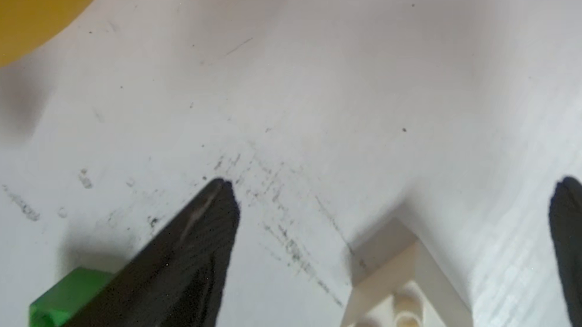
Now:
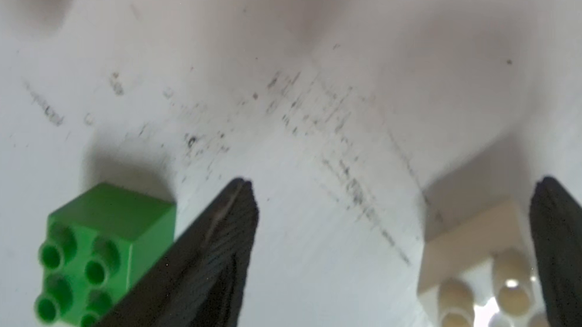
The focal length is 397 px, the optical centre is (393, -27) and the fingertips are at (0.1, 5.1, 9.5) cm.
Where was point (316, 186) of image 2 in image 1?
[261, 249]
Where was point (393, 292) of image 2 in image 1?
out of view
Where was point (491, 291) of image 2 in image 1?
[392, 324]
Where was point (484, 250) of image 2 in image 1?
[388, 290]
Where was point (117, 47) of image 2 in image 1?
[83, 147]
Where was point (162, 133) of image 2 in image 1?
[128, 218]
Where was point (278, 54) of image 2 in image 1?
[220, 140]
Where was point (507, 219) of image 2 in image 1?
[409, 261]
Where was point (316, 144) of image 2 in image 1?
[258, 213]
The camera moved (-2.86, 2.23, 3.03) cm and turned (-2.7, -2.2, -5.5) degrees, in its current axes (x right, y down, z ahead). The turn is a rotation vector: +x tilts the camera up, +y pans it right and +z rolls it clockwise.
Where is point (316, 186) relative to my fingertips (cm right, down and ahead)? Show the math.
Same point in image 1: (261, 249)
Lens distortion: small
With the camera's turn undone = (261, 249) rotated by (2.7, 2.2, 5.5) degrees = (258, 206)
Disparity in x = 258 - 316 = -58 px
Pixels from centre = 258 - 393 = -135 px
Depth = (focal length * move right - pixels from centre * move ahead) / disparity = (397 * (-2.86) - (-135) * 3.03) / (-58) = (-1135.42 - (-409.05)) / (-58) = -726.37 / (-58) = 12.5 cm
Right of the camera: about -2.4 cm
Down from the camera: about 6.2 cm
Offset = (right, down, depth) - fingertips = (-2.4, 6.2, 12.5) - (0.1, 5.1, 9.5) = (-2.5, 1.1, 3.0) cm
If I closed now, would that point be between the fingertips? no
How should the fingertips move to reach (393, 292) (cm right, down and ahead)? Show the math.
Same point in image 1: out of view, so can't triangulate
Depth: about 12.4 cm
Right of the camera: about 0.0 cm
Down from the camera: about 9.3 cm
Offset = (right, down, depth) - fingertips = (0.0, 9.3, 12.4) - (0.1, 5.1, 9.5) = (-0.1, 4.2, 2.9) cm
If I closed now, would that point be between the fingertips? no
